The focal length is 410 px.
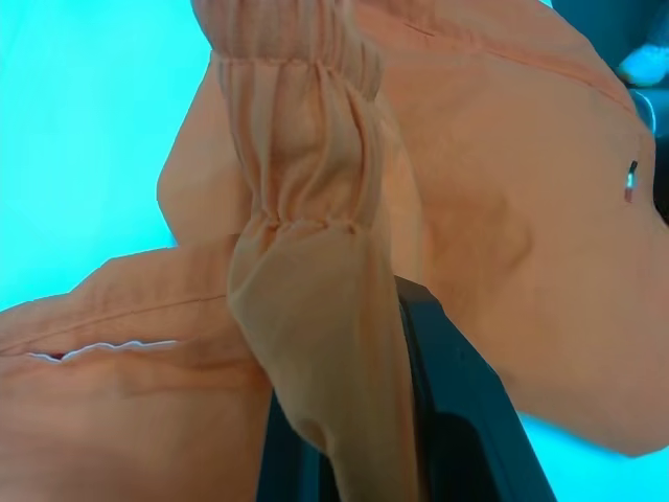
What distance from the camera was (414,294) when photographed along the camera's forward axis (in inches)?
2.99

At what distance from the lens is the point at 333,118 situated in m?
0.07

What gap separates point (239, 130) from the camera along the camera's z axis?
7.0cm

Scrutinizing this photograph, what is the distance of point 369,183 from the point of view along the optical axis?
0.07 metres

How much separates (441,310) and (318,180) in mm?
32

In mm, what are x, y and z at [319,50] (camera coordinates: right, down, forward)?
(-3, -32, 65)

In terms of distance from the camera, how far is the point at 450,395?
0.203 ft

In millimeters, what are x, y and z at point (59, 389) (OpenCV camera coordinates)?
(-76, 38, 111)

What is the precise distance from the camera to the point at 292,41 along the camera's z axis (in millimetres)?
65

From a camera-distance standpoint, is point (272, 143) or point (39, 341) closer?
point (272, 143)

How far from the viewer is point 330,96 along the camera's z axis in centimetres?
6.6

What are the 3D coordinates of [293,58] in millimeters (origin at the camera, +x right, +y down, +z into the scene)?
(-7, -32, 66)

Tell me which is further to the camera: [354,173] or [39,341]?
[39,341]

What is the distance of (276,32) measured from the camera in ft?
0.21

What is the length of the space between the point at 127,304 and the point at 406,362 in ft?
0.28

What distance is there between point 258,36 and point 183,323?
0.252ft

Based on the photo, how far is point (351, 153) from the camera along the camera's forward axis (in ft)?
0.21

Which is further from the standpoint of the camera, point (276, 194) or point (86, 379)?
point (86, 379)

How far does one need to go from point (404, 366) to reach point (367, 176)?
31 millimetres
